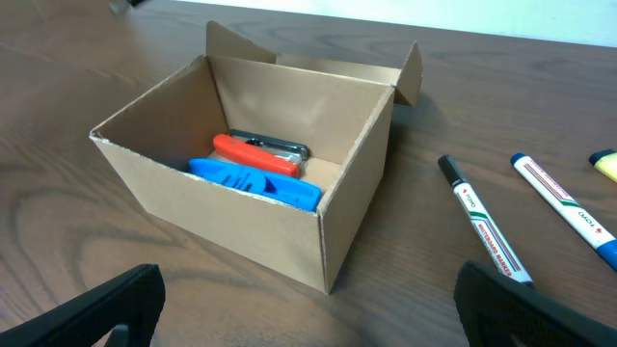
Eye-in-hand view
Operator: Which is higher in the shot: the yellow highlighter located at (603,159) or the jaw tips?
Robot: The yellow highlighter located at (603,159).
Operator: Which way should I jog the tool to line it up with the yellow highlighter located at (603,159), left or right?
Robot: right
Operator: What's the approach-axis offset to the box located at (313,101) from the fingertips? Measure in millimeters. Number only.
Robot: 209
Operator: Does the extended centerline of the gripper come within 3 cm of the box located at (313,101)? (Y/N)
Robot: Y.
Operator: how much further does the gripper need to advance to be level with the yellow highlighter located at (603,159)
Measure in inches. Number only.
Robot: 7.5
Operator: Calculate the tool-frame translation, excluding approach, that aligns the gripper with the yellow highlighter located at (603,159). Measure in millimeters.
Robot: right: 268, down: 35
